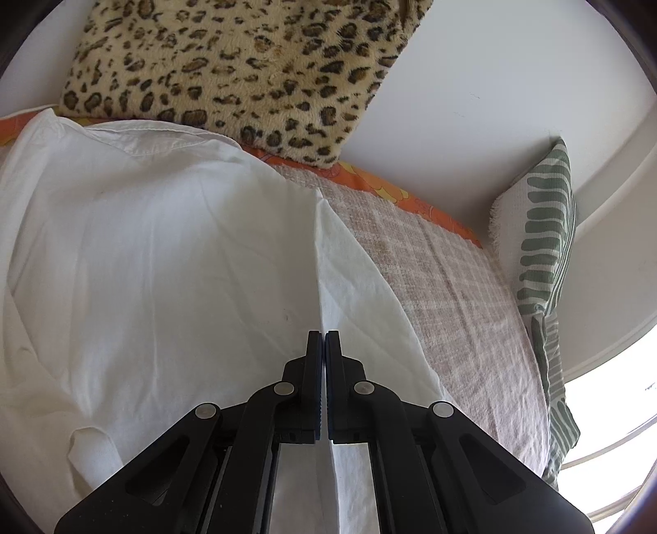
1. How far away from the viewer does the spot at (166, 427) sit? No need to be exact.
Somewhere near 3 inches.
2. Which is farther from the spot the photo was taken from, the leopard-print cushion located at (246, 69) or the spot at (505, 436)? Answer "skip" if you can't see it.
The spot at (505, 436) is farther.
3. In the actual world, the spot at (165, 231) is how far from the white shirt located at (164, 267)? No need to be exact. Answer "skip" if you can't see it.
1 inch or so.
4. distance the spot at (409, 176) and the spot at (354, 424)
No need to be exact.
Best guess: 19 inches.
